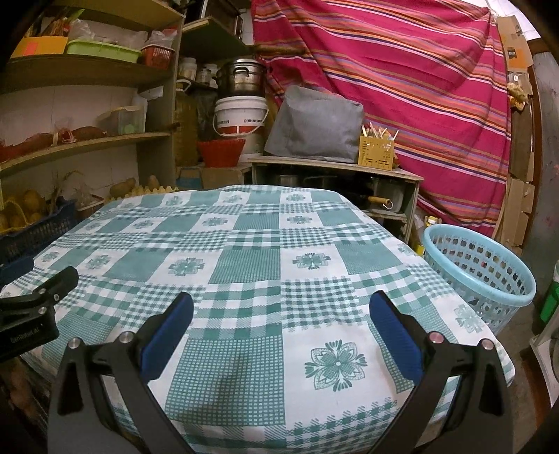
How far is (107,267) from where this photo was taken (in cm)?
22.9

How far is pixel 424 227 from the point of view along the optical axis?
1023 mm

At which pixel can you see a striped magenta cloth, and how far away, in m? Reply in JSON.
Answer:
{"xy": [401, 87], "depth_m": 0.900}

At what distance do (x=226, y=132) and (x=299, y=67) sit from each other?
591 mm

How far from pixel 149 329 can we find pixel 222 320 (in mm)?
114

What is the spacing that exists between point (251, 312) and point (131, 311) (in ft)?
0.416

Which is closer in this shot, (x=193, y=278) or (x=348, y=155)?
(x=193, y=278)

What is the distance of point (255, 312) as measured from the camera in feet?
0.610

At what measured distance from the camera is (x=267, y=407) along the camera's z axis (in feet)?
0.334

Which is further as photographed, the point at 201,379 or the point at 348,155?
the point at 348,155

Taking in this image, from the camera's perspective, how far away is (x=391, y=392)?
10.3 cm

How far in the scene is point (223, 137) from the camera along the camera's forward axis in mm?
1056

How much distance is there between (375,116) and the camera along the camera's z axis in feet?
3.264

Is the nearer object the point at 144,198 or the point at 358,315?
the point at 358,315

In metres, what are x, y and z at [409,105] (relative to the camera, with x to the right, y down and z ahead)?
(0.743, -0.714, 0.921)

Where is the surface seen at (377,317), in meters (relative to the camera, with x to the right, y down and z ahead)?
(0.050, 0.046, 0.097)

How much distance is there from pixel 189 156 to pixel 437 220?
4.704ft

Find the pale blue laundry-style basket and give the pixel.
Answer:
(478, 265)

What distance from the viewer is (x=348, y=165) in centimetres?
80.8
